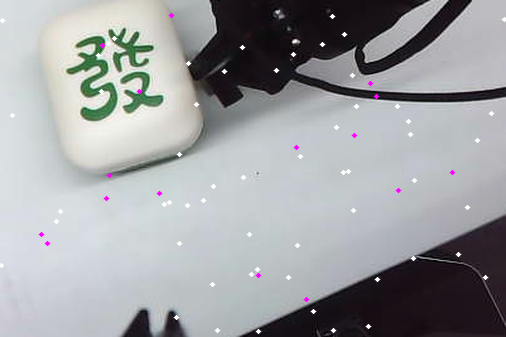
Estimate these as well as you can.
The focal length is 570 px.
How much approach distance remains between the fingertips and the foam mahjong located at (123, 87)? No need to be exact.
Around 235 mm
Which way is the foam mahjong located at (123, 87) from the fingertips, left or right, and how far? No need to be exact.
45 mm left
